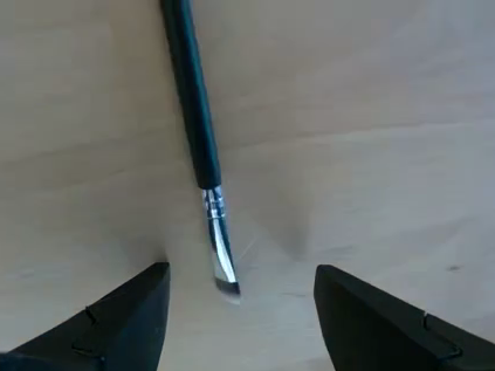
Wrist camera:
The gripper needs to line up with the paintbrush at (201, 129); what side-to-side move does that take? 1.1 centimeters left
